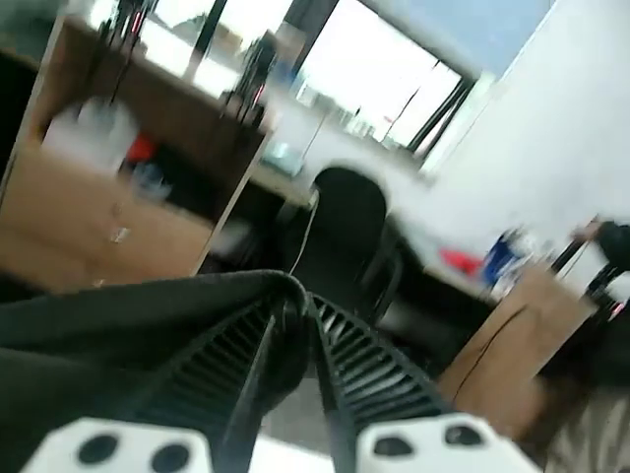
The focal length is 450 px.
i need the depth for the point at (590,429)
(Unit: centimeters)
Roughly 141.7 cm from the viewpoint.
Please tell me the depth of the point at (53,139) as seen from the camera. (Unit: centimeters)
Around 139.9 cm.
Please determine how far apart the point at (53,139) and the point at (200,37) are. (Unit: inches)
Roughly 32.6 in in a straight line.
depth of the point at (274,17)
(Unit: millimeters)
Around 2038 mm.
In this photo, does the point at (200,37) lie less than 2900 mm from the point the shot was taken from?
Yes
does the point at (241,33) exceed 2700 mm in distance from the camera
No
